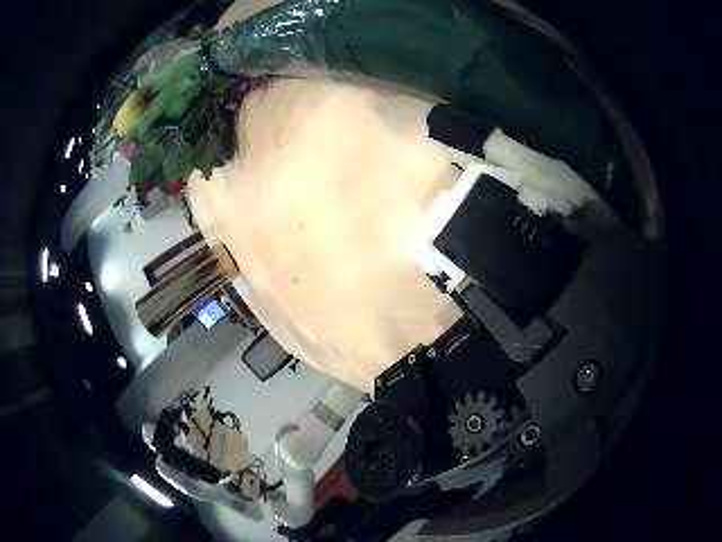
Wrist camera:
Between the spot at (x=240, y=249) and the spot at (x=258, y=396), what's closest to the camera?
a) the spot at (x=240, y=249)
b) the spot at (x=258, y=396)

a

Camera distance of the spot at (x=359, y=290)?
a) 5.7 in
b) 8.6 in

a

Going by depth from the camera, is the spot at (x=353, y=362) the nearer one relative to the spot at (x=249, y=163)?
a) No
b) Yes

a

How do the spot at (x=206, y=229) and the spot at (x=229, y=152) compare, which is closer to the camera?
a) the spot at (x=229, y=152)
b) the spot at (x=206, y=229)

a

